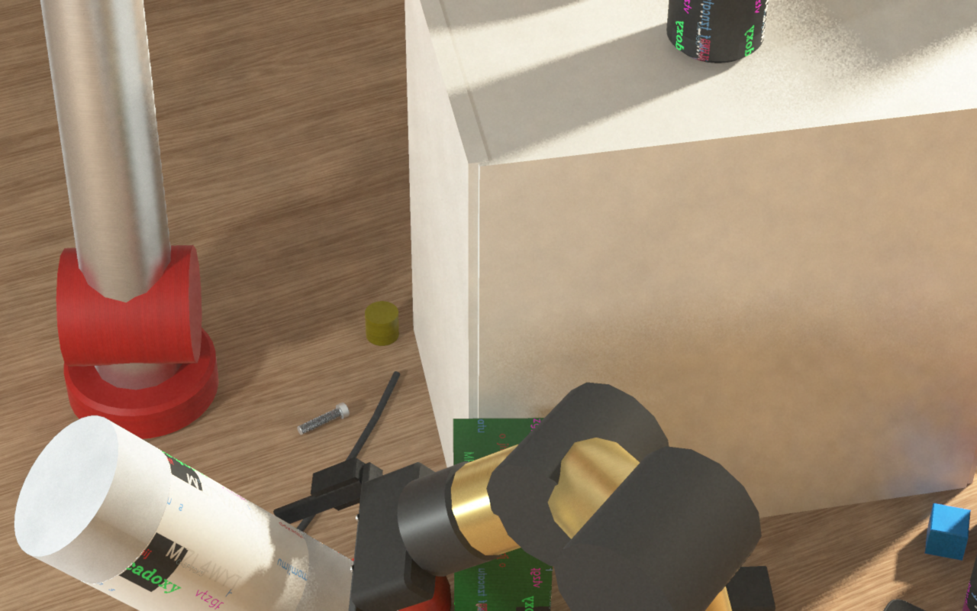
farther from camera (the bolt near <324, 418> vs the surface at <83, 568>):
The bolt near <324, 418>.
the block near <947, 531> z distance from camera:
1.5 m.
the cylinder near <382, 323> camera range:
1.7 m.
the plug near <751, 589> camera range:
1.5 m.
